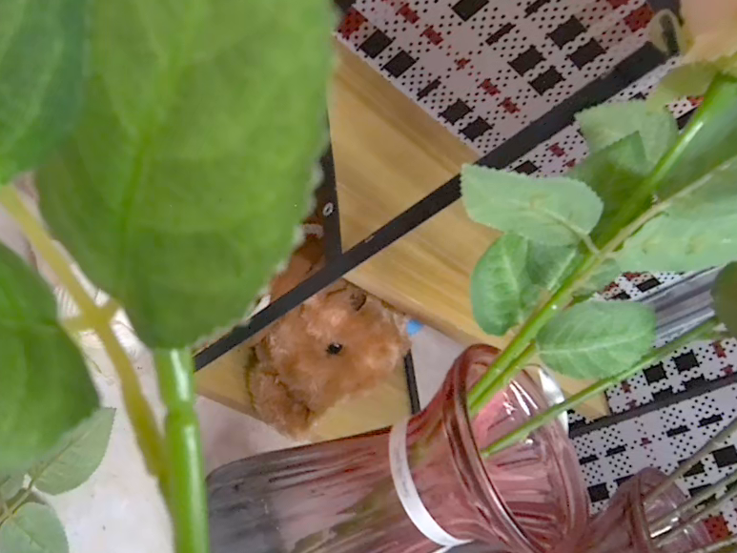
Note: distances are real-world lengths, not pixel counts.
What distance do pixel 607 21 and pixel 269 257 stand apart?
59.0 cm

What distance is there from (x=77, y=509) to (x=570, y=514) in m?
0.264

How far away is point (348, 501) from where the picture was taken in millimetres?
336

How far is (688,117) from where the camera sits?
268 millimetres

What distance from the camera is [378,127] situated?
47.1 cm

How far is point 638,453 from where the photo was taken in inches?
33.96

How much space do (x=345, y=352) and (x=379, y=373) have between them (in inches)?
1.37

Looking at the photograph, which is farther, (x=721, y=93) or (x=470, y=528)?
(x=470, y=528)

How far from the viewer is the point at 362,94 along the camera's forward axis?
47.5 centimetres

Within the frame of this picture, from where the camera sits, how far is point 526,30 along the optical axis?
588 mm

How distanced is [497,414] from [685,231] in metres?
0.137

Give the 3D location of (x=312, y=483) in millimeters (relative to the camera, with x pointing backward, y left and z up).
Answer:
(-353, 33, -107)

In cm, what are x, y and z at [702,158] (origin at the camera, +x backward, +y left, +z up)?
(-25.0, -10.2, 3.5)

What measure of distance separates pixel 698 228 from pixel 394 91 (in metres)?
0.302

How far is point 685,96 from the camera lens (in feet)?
0.843

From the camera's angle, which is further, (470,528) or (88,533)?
(88,533)

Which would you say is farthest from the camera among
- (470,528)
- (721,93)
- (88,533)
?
(88,533)

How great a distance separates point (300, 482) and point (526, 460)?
11.7 cm

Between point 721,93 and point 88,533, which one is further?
point 88,533

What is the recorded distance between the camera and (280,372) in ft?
1.555

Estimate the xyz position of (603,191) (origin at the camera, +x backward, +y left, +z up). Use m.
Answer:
(-0.275, -0.081, 0.028)

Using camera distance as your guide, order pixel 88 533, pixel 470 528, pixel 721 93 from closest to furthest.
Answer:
pixel 721 93 → pixel 470 528 → pixel 88 533

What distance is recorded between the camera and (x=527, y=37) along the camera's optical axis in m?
0.593
